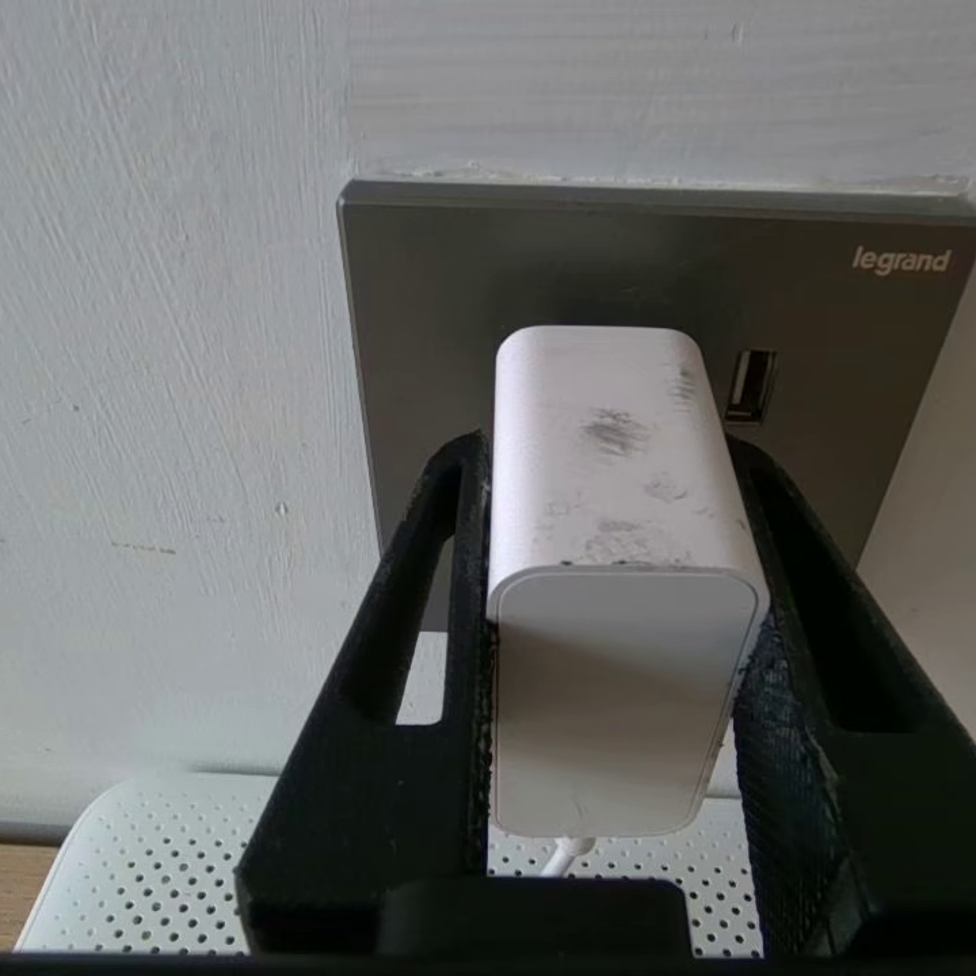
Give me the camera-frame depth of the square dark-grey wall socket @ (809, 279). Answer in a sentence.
The square dark-grey wall socket @ (809, 279) lies at roughly 11.6 centimetres from the camera.
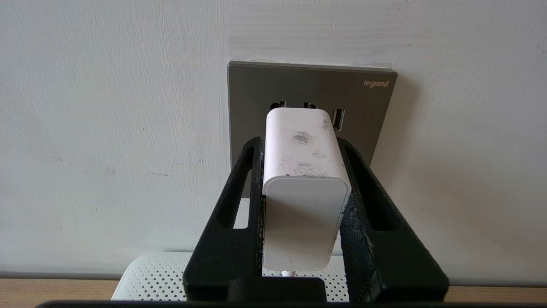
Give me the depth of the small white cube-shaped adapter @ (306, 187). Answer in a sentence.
The small white cube-shaped adapter @ (306, 187) lies at roughly 9.5 centimetres from the camera.
